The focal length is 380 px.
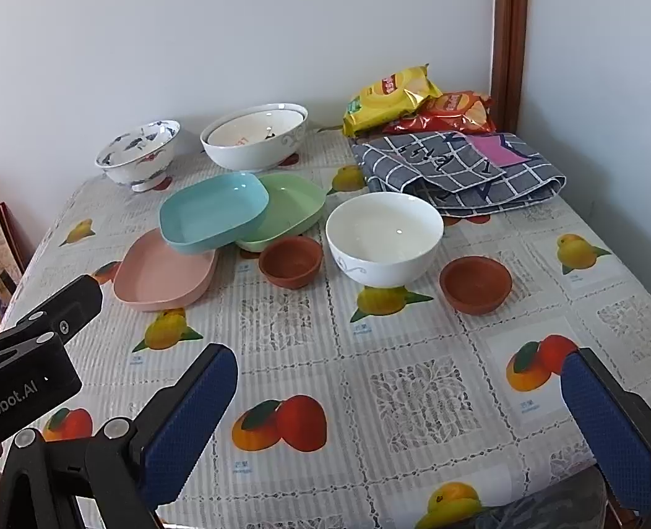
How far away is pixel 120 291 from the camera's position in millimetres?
432

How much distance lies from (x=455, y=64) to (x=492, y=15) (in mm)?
147

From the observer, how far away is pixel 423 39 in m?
0.675

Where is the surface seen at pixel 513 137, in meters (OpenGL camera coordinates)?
(0.308, 0.212, -0.554)

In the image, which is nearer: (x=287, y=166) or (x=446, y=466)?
(x=446, y=466)

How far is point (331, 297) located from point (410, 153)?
27.1 centimetres

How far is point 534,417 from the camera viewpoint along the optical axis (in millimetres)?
270

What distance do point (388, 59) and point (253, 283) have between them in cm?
55.1

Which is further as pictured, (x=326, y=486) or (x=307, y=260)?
(x=307, y=260)

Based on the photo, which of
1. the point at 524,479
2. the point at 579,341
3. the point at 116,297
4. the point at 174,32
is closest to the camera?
the point at 524,479

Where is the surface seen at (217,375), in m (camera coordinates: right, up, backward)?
(-0.032, -0.031, -0.104)

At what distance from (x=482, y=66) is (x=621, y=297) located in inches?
24.48

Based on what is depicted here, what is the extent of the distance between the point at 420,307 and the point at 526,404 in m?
0.147

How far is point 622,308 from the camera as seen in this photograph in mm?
320

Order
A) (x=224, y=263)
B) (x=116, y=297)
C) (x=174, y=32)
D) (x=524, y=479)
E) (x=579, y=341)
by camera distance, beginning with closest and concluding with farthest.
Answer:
(x=524, y=479), (x=579, y=341), (x=116, y=297), (x=224, y=263), (x=174, y=32)

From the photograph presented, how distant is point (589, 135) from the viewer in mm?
520

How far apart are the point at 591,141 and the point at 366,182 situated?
409 millimetres

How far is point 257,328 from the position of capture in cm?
39.3

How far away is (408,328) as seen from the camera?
363 millimetres

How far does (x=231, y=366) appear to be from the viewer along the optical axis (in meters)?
0.112

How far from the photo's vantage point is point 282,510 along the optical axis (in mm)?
254

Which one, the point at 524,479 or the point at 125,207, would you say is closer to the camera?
the point at 524,479

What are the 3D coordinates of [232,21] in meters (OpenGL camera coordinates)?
(-0.202, 0.459, -0.618)
